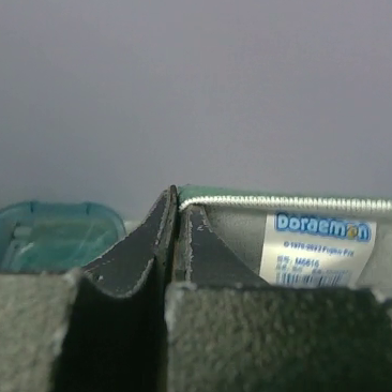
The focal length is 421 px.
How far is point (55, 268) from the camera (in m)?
0.717
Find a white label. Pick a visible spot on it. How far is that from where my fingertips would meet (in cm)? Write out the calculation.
Where the fingertips would meet: pixel (182, 202), depth ≈ 14.9 cm
White label: pixel (320, 246), depth ≈ 13.5 cm
Forward = object depth - fingertip depth = 13.5 - 14.9 = -1.4 cm
Right of the fingertips ≈ 4.5 cm
Down from the fingertips ≈ 1.3 cm
Straight-line distance = sqrt(forward^2 + right^2 + down^2) = sqrt((-1.4)^2 + 4.5^2 + 1.3^2) = 4.9 cm
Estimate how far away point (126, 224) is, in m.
0.784
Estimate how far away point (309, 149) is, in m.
0.640
